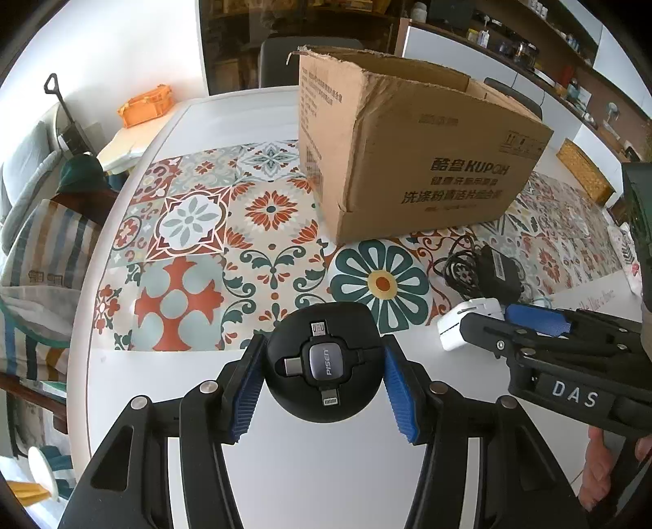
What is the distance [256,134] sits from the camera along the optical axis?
0.335m

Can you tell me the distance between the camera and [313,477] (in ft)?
0.434

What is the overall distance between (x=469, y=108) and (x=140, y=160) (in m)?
0.450

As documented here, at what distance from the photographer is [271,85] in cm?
65.1

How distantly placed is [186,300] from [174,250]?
6.2 centimetres

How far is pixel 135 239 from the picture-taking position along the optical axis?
22.2cm

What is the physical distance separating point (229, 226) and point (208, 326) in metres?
0.105

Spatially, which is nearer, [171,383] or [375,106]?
[375,106]

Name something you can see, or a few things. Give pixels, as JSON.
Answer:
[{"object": "round black cable hub", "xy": [324, 362]}]

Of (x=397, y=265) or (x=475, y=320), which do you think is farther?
(x=397, y=265)

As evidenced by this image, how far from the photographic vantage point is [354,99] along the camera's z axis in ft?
0.377

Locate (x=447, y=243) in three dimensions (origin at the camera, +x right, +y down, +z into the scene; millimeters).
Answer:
(133, -35, 243)

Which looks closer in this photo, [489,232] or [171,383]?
[171,383]

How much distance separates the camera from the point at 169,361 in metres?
0.165

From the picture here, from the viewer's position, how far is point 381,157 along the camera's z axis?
0.146 m

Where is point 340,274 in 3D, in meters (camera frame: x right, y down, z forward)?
(0.015, -0.001, 0.215)

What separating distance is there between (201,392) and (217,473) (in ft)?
0.109

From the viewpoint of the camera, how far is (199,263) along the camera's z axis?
212 millimetres
